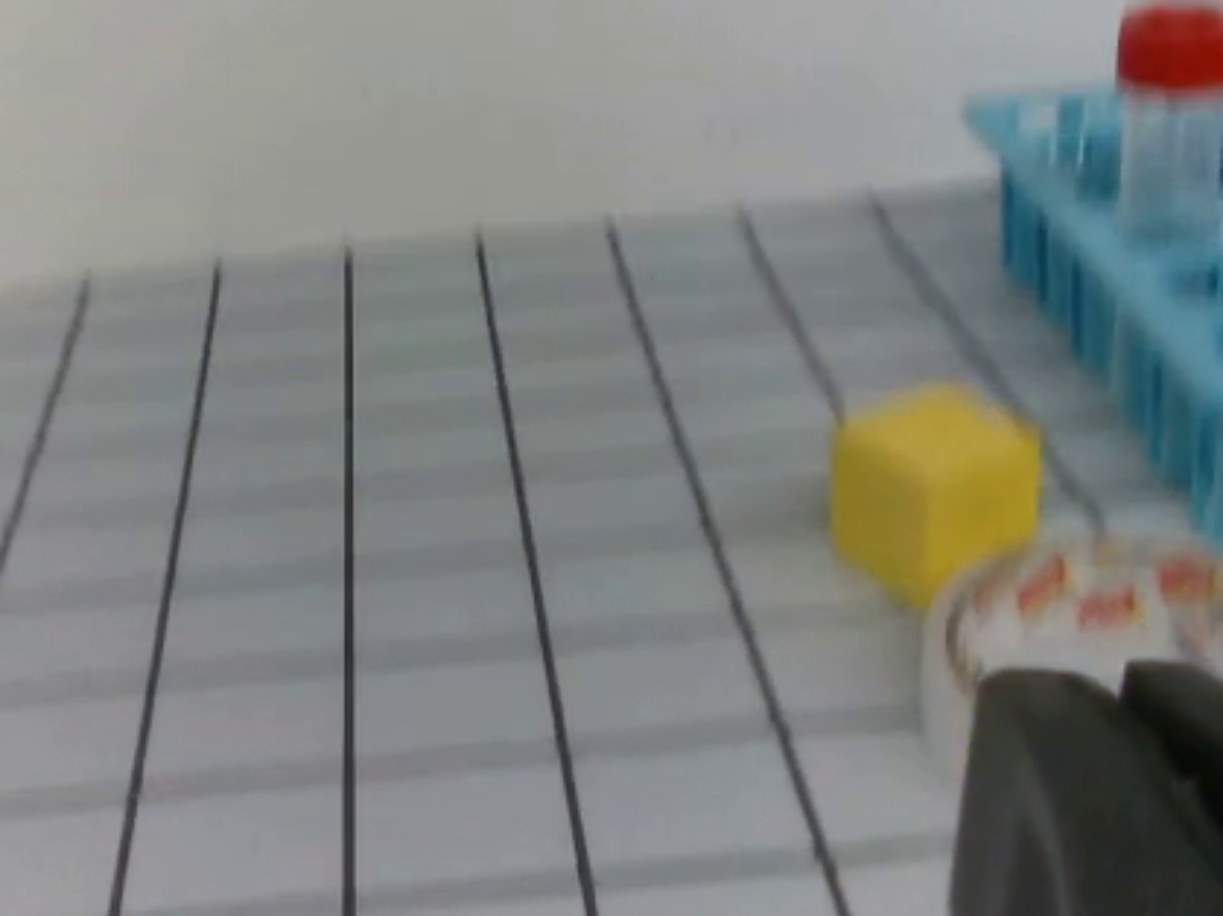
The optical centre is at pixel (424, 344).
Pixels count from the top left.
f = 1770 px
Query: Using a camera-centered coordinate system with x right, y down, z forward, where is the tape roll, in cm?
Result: (17.1, 6.7, 43.2)
